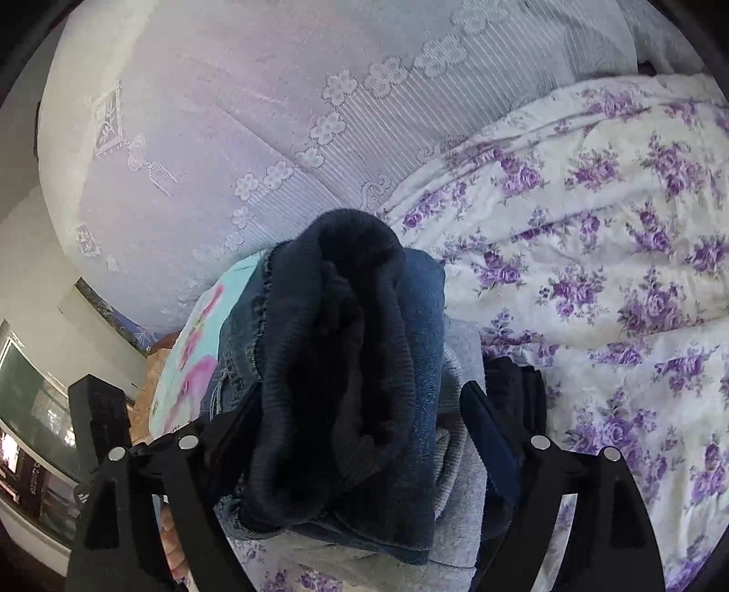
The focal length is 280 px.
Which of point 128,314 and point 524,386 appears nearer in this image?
point 524,386

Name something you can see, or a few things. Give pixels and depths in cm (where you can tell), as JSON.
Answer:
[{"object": "jeans", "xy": [424, 346]}, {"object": "purple floral bedspread", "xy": [592, 228], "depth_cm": 17.5}, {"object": "black garment", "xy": [515, 383], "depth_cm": 16.9}]

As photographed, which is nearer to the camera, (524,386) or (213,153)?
(524,386)

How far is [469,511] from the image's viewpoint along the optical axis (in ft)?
0.32

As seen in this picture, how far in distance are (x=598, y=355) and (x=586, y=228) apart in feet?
0.36

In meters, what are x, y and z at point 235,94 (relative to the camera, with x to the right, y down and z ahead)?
(-0.178, -0.295, 0.265)

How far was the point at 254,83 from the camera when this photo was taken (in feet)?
0.83

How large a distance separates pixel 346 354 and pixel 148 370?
103.2cm

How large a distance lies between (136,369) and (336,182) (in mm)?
1785

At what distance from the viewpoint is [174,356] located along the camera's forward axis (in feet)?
1.91

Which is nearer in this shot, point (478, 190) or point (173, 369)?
point (478, 190)

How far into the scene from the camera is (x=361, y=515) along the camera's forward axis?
0.08 metres

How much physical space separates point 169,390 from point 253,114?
542 mm

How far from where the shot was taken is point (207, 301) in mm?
550

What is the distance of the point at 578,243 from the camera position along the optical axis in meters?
0.19

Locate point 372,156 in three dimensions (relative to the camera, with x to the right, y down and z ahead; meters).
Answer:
(0.007, -0.193, 0.314)

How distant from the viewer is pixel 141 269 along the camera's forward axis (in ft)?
1.99

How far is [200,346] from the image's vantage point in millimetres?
423
